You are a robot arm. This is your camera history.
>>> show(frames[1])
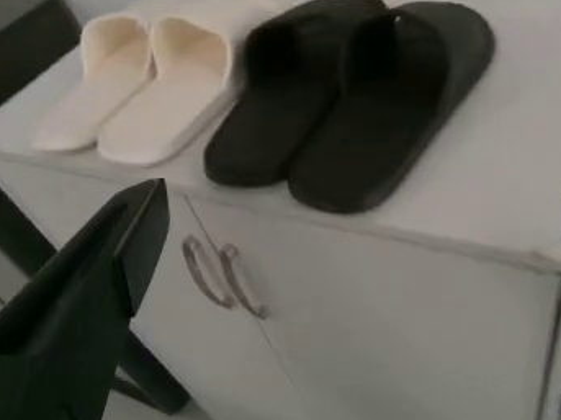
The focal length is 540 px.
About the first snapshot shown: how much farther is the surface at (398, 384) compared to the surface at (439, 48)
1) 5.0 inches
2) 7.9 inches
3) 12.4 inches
1)
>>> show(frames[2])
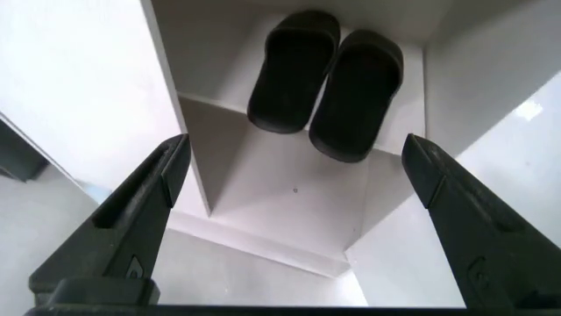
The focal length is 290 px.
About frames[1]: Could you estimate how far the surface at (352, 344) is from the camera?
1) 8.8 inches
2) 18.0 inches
2)
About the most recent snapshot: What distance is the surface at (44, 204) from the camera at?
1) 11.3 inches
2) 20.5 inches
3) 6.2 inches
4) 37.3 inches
2)
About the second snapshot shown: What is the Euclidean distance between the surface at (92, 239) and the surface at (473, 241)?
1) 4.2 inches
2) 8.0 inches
1)
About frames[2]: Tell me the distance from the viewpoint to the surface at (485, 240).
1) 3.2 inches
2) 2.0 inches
1)
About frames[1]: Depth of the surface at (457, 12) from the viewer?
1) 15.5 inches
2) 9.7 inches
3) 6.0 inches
1)
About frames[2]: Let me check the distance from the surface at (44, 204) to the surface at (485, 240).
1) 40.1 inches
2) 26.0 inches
2)
